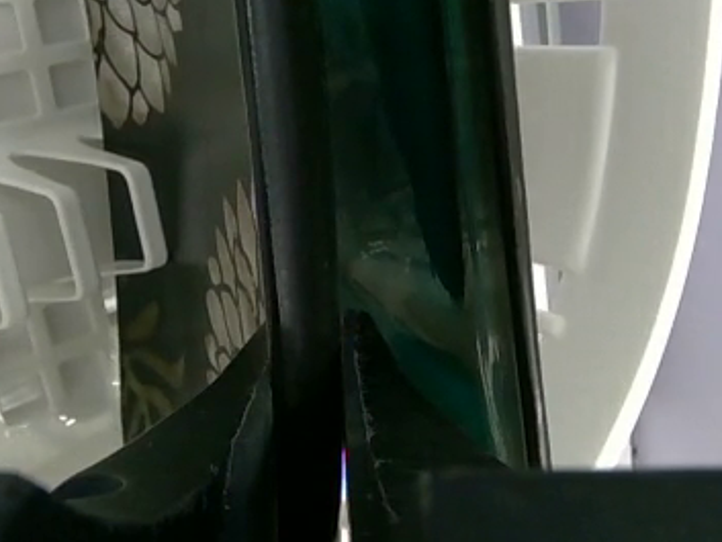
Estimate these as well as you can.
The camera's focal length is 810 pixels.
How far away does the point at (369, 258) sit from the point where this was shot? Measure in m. 0.160
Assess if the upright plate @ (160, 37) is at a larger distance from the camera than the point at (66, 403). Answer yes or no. No.
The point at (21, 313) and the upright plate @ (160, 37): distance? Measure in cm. 12.9
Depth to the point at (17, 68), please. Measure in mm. 257
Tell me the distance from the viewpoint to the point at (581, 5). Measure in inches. 10.2
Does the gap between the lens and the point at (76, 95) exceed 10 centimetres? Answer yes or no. Yes.
